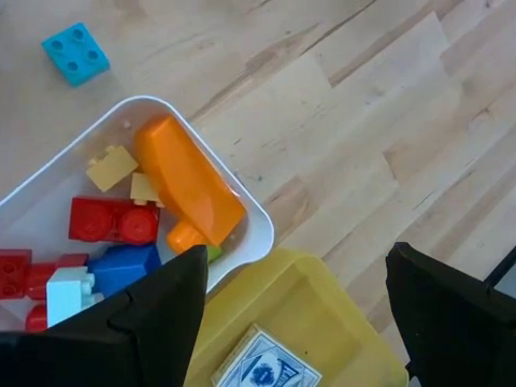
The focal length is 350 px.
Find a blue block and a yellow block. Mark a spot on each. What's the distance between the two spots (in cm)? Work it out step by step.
Blue block: at (75, 54), depth ≈ 24.5 cm
Yellow block: at (109, 170), depth ≈ 24.6 cm
Offset across the image ≈ 8.6 cm
Depth offset = 24.6 - 24.5 = 0.1 cm
Total distance = √(offset across the image² + depth offset²) = √(8.6² + 0.1²) = 8.6 cm
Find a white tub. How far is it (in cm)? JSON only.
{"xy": [23, 224], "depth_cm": 25.7}
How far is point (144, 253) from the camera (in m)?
0.255
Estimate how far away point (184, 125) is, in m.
0.218
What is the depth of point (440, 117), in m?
0.393
